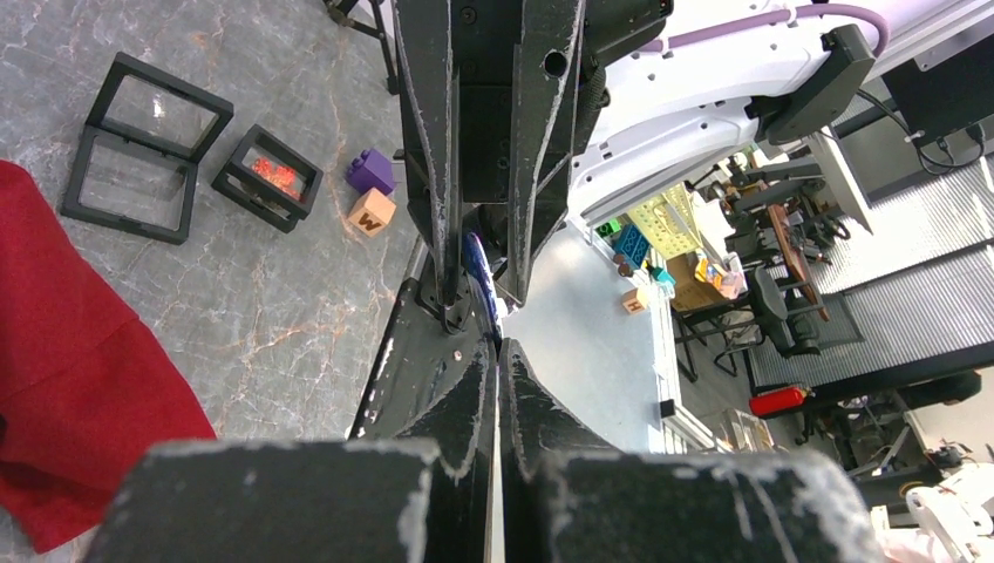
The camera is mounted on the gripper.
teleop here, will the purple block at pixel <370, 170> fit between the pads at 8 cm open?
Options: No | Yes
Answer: Yes
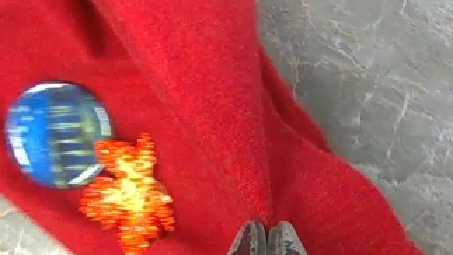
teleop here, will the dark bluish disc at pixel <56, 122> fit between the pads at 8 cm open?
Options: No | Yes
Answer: Yes
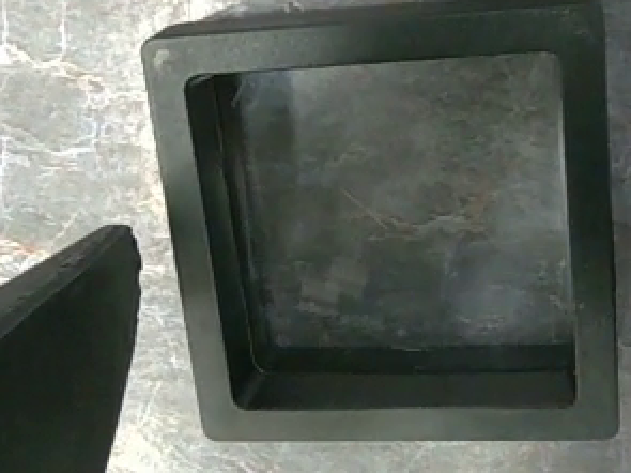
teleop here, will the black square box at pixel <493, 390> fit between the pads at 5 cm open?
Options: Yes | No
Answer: No
